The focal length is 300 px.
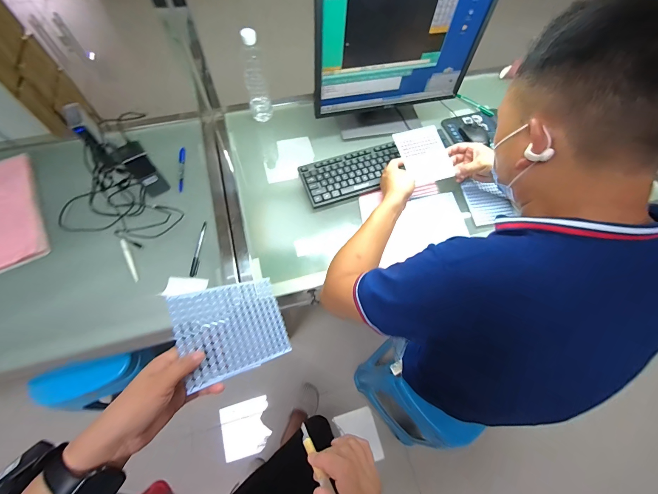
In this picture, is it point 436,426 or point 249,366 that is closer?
point 249,366

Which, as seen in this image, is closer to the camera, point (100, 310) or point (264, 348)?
point (264, 348)

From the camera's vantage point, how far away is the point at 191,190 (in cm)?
73.8

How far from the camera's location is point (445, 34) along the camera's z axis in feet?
2.18

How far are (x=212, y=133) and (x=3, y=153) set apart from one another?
507 millimetres

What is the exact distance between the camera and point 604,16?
0.30 meters

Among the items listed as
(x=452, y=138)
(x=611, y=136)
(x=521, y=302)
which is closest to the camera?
(x=611, y=136)

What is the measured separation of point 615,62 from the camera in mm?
298

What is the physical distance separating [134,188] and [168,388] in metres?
0.58

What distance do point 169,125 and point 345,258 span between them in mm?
618

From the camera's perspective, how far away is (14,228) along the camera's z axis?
63.1cm

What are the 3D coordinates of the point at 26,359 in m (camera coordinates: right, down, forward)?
(-0.610, 0.228, 0.595)

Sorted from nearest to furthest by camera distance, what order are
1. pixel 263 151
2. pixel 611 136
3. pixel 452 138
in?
1. pixel 611 136
2. pixel 452 138
3. pixel 263 151

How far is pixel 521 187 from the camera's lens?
41.1cm

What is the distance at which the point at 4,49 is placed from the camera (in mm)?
1067

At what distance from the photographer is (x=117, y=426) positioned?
28.5 centimetres

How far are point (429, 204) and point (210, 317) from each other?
23.72 inches

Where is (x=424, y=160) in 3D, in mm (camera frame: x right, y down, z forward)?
(242, -220, 750)

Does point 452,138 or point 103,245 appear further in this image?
point 452,138

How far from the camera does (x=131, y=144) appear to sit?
2.035 feet

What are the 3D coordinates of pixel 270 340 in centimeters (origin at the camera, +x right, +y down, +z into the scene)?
(-8.5, 13.7, 43.2)

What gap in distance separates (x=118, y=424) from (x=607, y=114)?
599mm

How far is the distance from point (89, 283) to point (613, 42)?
92.8cm
